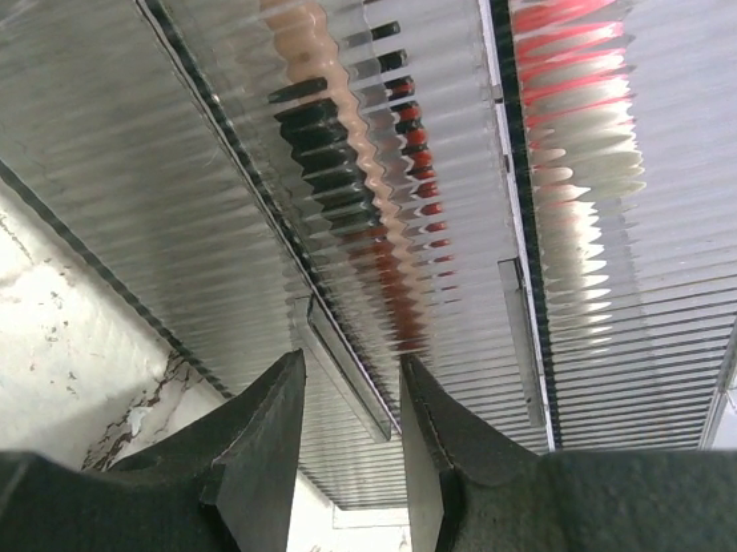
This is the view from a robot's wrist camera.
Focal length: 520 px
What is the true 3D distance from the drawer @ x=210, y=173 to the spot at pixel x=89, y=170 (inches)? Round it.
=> 1 inch
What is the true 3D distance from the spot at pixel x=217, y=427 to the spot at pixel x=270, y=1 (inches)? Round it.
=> 3 inches
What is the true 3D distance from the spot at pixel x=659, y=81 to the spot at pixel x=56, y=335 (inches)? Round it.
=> 5 inches
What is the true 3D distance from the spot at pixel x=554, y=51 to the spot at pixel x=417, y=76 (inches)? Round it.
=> 1 inch
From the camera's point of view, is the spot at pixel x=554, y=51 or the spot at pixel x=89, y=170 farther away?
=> the spot at pixel x=89, y=170
